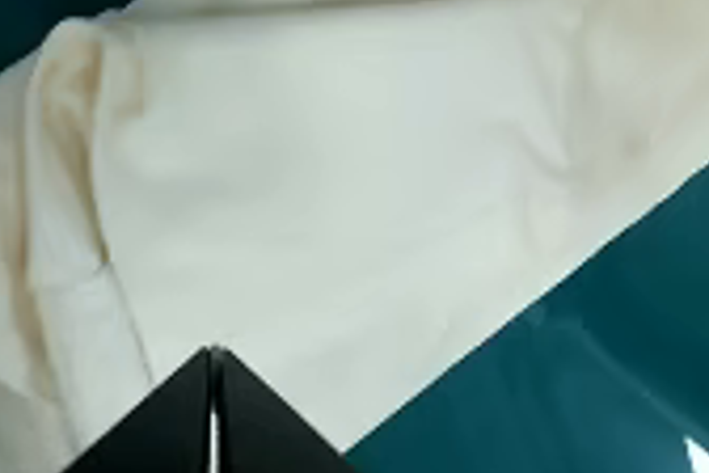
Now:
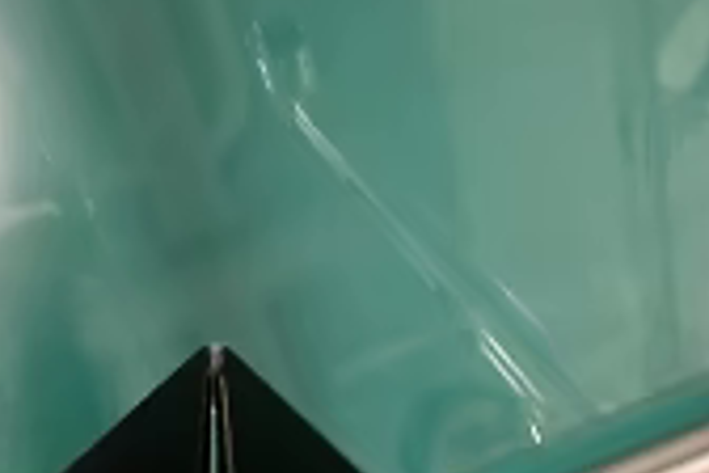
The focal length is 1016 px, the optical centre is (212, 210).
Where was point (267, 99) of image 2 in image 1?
out of view
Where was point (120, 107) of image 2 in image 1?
out of view
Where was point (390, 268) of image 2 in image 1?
out of view
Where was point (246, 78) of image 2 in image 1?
out of view
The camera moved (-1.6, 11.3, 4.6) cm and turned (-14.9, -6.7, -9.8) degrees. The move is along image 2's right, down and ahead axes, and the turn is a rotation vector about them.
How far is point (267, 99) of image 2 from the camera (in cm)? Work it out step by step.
In image 1: out of view, so can't triangulate
Estimated depth ≈ 35.9 cm
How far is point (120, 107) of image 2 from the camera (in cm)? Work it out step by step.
In image 1: out of view, so can't triangulate
Estimated depth ≈ 35.0 cm
